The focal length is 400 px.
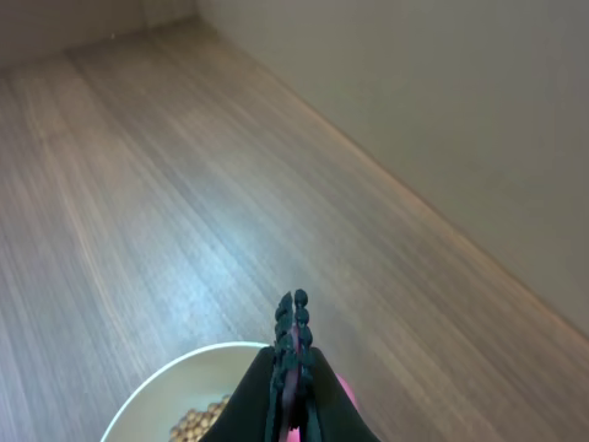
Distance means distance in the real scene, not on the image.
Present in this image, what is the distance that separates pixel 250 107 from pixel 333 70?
0.152 meters

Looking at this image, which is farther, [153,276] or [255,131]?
[255,131]

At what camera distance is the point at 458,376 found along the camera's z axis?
36.1 cm

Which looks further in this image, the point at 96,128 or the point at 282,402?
the point at 96,128

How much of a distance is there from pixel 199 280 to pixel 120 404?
13.5 centimetres

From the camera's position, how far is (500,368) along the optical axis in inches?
14.36

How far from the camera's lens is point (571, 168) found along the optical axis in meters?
0.324

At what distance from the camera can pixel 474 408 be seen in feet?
1.126

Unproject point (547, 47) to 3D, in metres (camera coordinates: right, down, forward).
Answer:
(0.190, -0.131, 0.297)

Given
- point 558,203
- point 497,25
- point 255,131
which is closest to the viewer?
point 497,25

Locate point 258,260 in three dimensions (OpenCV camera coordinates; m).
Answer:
(-0.040, 0.044, 0.440)

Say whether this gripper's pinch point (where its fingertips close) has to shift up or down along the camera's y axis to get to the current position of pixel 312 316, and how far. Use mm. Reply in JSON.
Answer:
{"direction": "down", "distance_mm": 60}

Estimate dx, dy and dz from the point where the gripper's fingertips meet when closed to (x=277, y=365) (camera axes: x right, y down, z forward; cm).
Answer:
(-0.2, -0.5, -1.4)

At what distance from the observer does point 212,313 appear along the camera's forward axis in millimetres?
400

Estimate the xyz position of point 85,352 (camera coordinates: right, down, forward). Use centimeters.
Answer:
(-19.9, 12.5, 37.4)

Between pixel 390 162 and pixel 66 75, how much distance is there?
573 millimetres

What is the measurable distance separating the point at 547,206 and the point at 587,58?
0.427ft

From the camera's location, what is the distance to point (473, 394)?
0.351 m

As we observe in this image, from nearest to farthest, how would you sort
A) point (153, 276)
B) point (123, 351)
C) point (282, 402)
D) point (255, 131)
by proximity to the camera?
point (282, 402) → point (123, 351) → point (153, 276) → point (255, 131)

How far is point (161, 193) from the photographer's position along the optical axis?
0.504m

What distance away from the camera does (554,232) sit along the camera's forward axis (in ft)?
1.193

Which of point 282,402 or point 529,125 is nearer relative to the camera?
point 282,402

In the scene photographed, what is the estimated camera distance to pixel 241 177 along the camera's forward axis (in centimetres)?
52.3

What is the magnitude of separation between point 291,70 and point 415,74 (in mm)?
256

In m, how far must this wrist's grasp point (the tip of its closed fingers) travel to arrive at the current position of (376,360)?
0.301

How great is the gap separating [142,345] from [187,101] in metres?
0.400

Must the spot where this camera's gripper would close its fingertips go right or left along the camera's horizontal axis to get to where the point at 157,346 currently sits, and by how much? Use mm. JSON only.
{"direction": "left", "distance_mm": 130}
